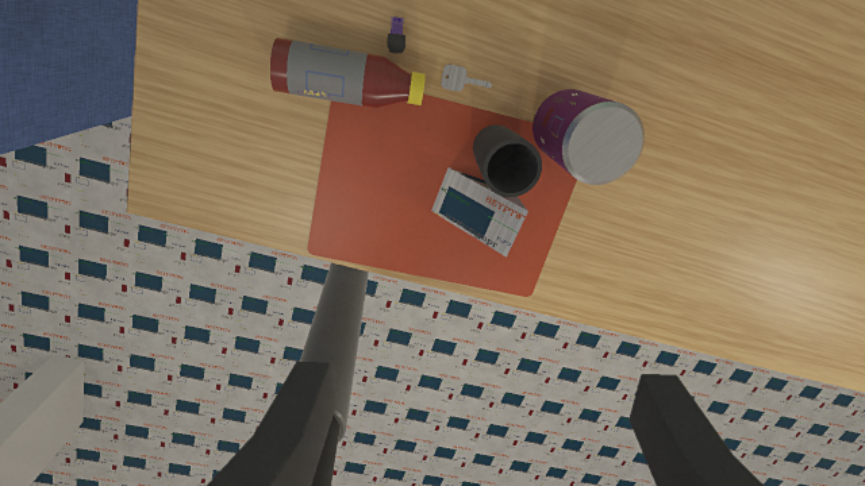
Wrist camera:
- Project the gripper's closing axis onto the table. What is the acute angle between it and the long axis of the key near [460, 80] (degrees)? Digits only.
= 11
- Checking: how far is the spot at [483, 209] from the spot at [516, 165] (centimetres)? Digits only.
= 5.9
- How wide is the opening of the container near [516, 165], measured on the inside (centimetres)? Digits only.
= 4.7
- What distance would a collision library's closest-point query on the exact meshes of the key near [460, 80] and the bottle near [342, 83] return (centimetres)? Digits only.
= 2.1
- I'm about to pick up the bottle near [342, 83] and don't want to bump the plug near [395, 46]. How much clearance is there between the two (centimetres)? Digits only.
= 0.8
